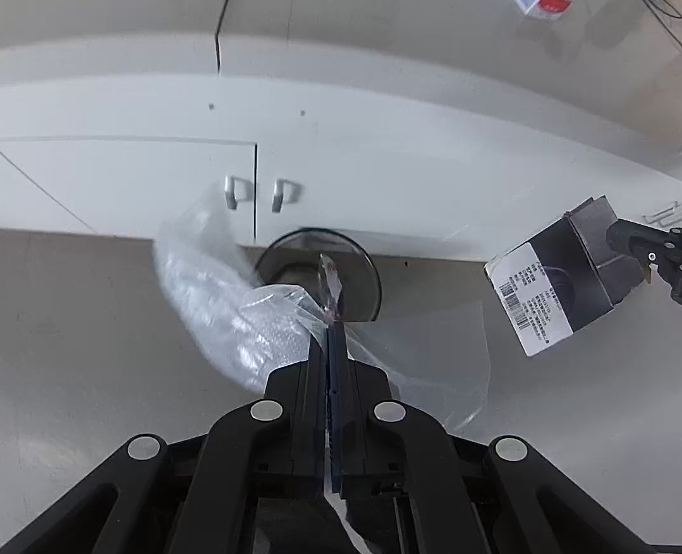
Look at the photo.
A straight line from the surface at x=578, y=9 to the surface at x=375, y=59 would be 34 cm long.
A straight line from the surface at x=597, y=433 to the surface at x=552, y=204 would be 106 cm long.
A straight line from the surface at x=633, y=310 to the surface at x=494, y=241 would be 97 cm long.
